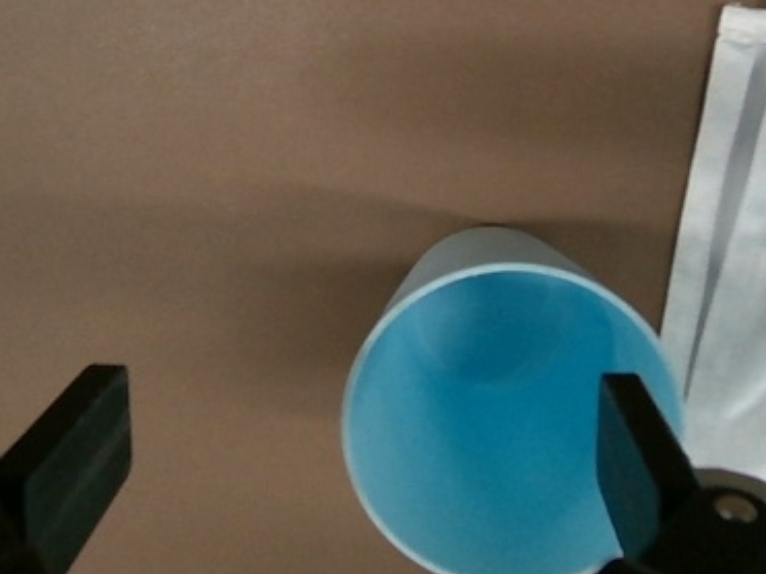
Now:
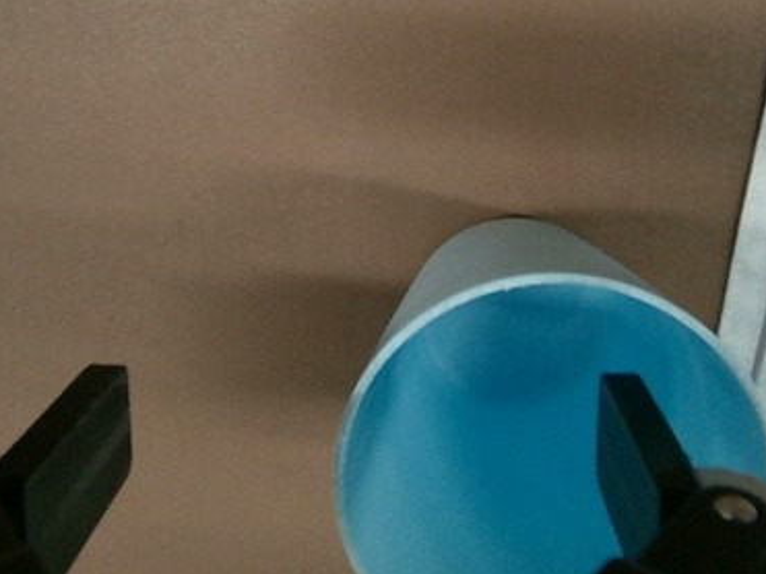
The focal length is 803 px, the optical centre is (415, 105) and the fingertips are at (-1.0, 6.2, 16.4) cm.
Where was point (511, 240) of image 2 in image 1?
[487, 243]
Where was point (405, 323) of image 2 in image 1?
[394, 305]
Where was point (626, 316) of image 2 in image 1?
[586, 303]
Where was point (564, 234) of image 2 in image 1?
[534, 240]
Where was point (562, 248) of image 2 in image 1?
[532, 251]
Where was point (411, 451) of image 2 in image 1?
[404, 418]
